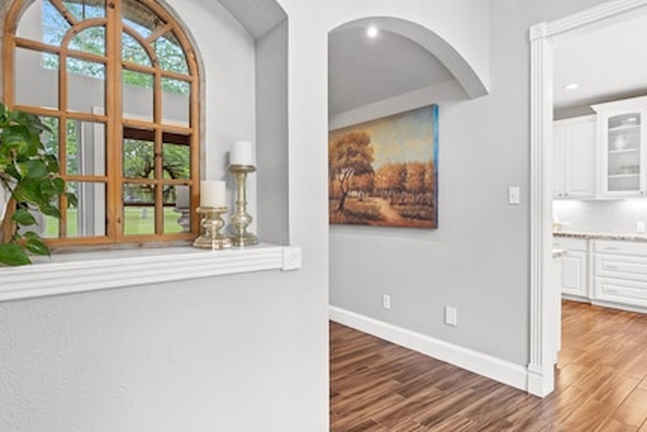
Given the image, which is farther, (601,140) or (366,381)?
(601,140)

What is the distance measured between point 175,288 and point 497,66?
2.29 metres

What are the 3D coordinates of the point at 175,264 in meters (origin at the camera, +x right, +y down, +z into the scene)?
(-0.49, 0.16, 1.38)

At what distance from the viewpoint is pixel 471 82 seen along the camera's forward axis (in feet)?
8.32

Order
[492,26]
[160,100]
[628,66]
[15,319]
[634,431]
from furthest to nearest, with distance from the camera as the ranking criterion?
1. [628,66]
2. [492,26]
3. [634,431]
4. [160,100]
5. [15,319]

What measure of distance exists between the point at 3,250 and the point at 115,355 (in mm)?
451

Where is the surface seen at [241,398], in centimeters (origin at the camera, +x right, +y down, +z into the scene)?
(-31, 69, 155)

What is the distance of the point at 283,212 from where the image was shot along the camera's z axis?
1.66 meters

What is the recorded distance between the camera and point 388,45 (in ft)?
8.91

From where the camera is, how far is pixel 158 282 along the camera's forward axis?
4.45ft

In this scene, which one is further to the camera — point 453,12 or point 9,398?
point 453,12

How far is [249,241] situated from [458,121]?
1870 millimetres

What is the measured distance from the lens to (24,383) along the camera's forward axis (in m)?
1.17

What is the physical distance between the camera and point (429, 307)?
304 cm

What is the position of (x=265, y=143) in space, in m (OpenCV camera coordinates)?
(-0.24, -0.31, 1.74)

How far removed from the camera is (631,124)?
4374 mm

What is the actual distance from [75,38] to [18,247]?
77 cm

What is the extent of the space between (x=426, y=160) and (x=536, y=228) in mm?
1001

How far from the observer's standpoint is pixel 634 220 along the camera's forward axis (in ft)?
15.1

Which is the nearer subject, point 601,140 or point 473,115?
point 473,115

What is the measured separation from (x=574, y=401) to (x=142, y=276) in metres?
2.42

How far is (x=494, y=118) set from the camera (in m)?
2.54

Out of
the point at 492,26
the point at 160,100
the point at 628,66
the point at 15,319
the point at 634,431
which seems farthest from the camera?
the point at 628,66
